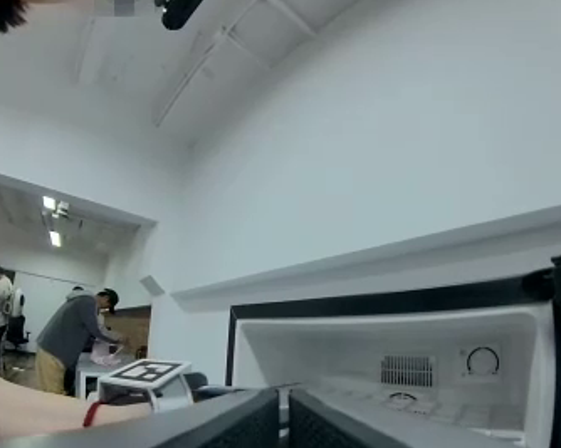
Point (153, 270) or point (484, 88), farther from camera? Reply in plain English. Point (153, 270), it's more distant.
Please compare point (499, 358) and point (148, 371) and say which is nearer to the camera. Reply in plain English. Point (148, 371) is nearer.
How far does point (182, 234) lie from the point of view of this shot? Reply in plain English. Maybe 224 cm.
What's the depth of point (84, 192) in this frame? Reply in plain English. Close to 192 cm.
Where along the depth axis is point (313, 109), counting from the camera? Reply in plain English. It's about 137 cm away.
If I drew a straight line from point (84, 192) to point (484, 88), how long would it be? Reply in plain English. Best guess: 268 cm.
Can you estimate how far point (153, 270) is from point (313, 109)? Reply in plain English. Roughly 184 cm in a straight line.
